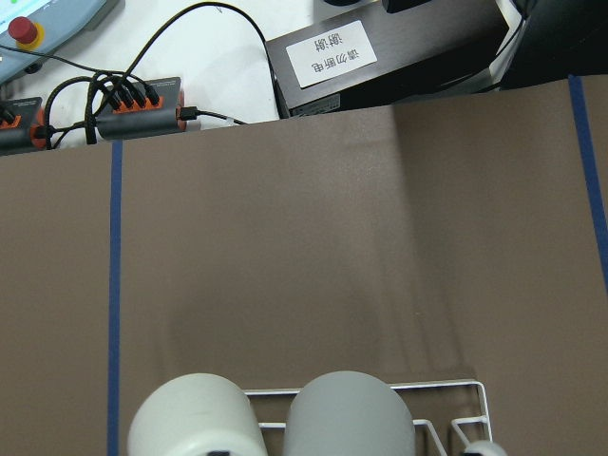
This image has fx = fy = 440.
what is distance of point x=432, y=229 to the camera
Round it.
About 0.36 meters.
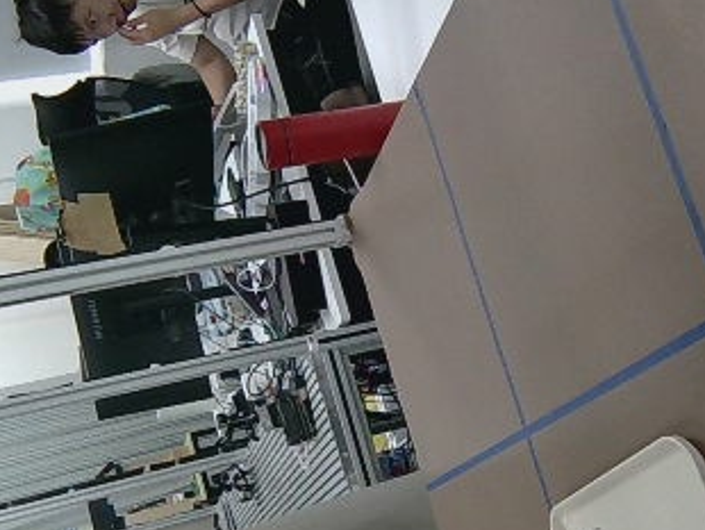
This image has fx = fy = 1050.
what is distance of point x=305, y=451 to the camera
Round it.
About 2.34 meters.
